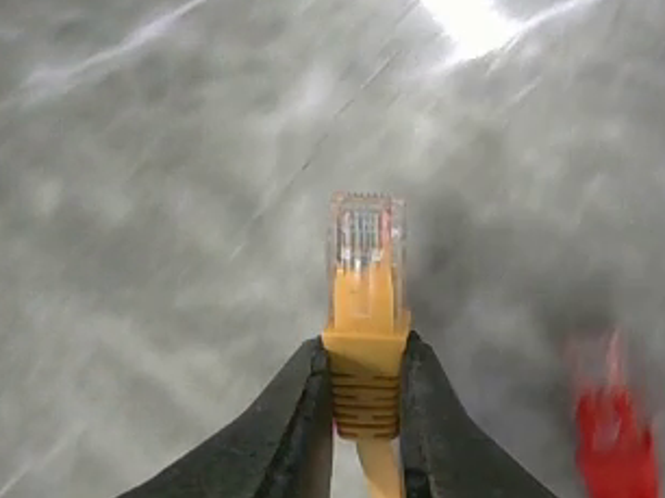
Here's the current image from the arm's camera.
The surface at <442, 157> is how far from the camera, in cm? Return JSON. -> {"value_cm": 15.0}
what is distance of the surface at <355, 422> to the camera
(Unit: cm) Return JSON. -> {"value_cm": 14.4}
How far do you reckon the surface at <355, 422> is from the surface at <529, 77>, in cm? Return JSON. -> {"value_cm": 6.4}
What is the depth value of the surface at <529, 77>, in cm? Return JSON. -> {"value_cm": 13.8}
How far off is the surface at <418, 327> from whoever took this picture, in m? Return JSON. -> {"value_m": 0.165}
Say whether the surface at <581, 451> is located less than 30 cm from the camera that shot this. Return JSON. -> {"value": true}
